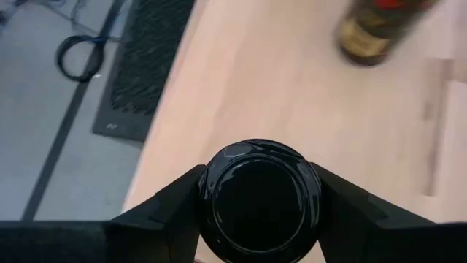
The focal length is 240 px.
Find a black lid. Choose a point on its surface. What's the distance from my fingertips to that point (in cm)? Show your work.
Where the fingertips would meet: pixel (257, 175), depth ≈ 11.0 cm
Black lid: pixel (260, 198), depth ≈ 7.8 cm
Forward = object depth − fingertip depth = 7.8 − 11.0 = -3.2 cm
Right of the fingertips ≈ -0.2 cm
Down from the fingertips ≈ 0.2 cm
Straight-line distance = √(forward² + right² + down²) = √((-3.2)² + (-0.2)² + 0.2²) = 3.2 cm
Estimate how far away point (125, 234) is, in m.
0.040
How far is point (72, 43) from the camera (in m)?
1.389
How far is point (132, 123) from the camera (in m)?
0.577
